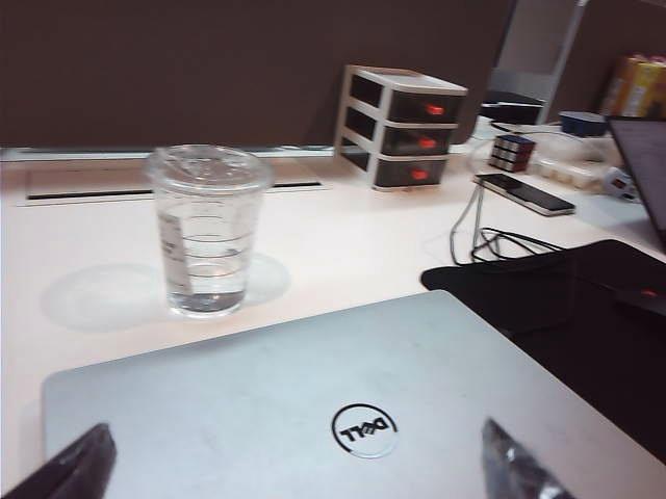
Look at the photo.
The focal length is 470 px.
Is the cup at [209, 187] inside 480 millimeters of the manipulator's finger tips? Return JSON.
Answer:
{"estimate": true}
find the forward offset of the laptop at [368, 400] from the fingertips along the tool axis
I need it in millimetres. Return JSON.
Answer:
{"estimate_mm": 155}
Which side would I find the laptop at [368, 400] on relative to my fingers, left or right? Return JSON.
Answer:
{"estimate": "right"}
